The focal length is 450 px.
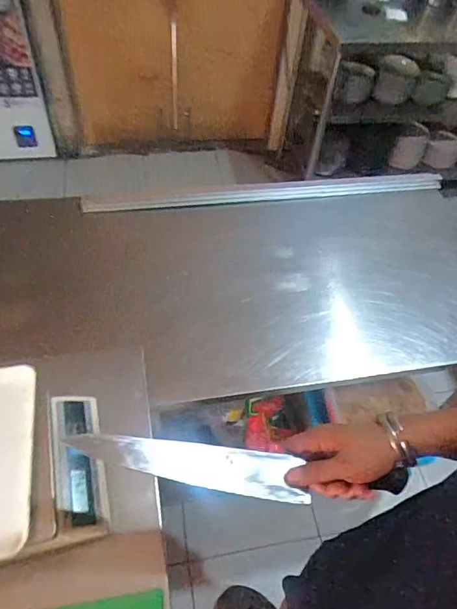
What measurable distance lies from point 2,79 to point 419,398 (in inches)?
77.15

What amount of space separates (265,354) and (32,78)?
1694mm

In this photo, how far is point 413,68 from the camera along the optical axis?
212.6cm

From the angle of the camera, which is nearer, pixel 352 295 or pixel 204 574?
pixel 352 295

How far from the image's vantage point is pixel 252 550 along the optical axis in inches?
50.16

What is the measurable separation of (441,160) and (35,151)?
2.068 metres

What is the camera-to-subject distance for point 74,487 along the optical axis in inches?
21.20

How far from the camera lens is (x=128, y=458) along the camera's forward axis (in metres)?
0.452

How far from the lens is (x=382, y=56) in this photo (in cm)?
193.3

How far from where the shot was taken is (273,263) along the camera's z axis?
37.48 inches

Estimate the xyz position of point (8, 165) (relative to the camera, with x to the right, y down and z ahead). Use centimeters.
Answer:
(-113.4, -71.7, 232.8)

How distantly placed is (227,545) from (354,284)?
0.821m

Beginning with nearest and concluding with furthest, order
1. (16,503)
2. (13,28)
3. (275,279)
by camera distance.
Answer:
1. (16,503)
2. (275,279)
3. (13,28)

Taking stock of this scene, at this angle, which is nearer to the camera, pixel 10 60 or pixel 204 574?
pixel 204 574

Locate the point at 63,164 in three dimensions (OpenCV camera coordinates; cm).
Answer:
(-87.1, -73.8, 238.4)

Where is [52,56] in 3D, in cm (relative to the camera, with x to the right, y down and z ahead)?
(-63.0, -88.5, 161.5)

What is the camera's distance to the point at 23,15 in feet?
5.024

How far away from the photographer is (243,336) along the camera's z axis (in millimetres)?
850

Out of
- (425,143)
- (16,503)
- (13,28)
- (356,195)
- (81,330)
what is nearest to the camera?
(16,503)

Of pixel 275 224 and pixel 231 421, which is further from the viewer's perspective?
pixel 231 421

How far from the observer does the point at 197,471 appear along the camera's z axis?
1.544 feet

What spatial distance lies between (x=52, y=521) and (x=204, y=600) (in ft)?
2.979

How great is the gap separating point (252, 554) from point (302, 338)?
0.760 m
